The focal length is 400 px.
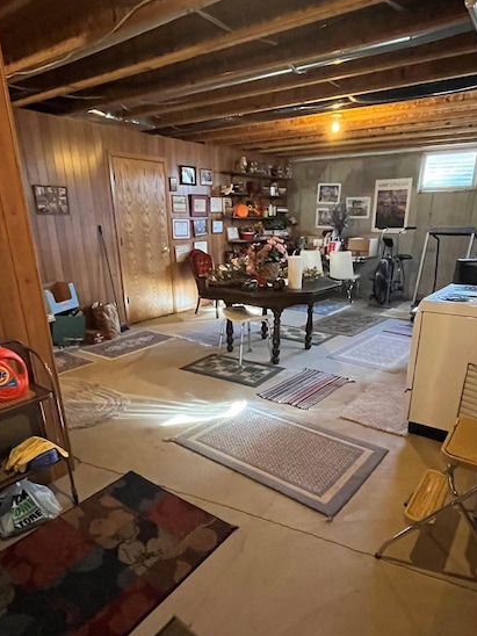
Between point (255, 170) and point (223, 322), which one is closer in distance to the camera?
point (223, 322)

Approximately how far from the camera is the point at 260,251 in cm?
422

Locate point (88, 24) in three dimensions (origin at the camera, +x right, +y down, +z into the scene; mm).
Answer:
(-886, -1716, 2649)

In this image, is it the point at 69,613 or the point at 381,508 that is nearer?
the point at 69,613

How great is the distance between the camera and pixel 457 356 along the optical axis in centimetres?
246

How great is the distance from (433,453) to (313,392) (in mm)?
1079

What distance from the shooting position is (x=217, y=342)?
4710mm

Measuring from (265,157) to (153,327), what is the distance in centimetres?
402

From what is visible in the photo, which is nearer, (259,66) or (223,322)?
(259,66)

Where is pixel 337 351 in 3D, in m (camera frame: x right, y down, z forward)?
(1.11, 0.40, 4.40)

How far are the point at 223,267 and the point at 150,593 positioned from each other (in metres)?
3.22

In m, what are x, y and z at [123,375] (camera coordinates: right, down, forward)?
(-1.09, 0.58, 3.81)

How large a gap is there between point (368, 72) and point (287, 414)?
266cm

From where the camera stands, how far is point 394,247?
714cm

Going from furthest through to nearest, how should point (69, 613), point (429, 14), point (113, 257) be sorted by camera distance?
point (113, 257) → point (429, 14) → point (69, 613)

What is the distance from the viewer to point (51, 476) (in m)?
2.22

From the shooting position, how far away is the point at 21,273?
2.06 meters

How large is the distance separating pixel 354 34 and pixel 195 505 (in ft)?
9.66

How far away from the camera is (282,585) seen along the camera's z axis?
4.95 feet

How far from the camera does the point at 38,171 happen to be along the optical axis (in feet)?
15.0

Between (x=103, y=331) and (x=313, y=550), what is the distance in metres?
3.97

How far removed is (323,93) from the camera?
379 cm

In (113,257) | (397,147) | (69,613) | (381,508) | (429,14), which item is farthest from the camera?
(397,147)
